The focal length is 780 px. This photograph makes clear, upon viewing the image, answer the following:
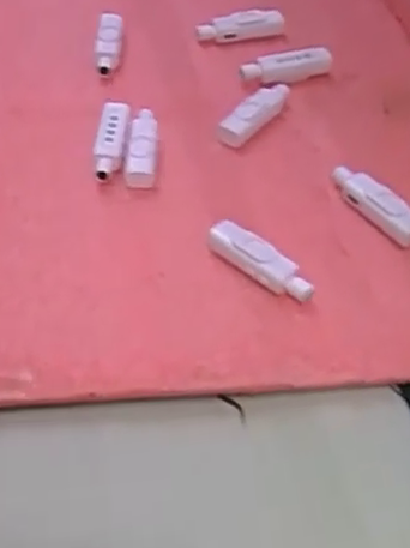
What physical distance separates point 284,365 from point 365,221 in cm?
9.8

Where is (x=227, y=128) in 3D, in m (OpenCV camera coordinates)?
(0.012, -0.081, 0.436)

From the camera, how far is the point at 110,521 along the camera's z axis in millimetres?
335

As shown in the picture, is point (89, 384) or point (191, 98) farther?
point (191, 98)

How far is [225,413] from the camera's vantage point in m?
0.345

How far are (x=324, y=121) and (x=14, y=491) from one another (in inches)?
10.47

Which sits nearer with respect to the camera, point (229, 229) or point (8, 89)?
point (229, 229)

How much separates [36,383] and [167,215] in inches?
4.53

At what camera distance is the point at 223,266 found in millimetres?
380

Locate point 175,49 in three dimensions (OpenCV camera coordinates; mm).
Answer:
(-19, -141, 491)

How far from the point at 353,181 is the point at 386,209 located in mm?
25

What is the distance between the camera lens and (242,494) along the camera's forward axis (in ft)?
1.110

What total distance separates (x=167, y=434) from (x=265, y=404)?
0.045m

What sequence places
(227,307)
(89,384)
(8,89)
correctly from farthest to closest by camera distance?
(8,89) > (227,307) > (89,384)

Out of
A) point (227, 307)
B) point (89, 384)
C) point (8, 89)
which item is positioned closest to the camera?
point (89, 384)

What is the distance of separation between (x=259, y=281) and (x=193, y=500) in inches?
4.07

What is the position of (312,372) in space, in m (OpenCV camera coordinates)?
(0.047, 0.043, 0.351)

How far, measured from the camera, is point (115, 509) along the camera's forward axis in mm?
336

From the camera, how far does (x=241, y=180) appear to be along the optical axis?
42.0 centimetres

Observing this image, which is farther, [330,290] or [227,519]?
[330,290]

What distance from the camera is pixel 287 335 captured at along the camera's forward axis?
0.356 meters

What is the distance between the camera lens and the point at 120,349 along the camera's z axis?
346 millimetres

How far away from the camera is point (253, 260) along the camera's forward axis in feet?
1.208
